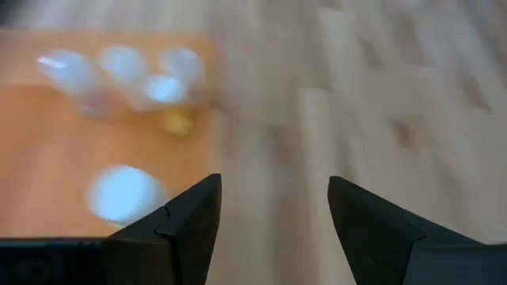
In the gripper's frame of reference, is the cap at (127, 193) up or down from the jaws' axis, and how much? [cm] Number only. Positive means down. 3.9
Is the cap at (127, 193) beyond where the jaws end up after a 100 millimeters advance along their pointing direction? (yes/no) No
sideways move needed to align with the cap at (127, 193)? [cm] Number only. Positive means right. -10.1
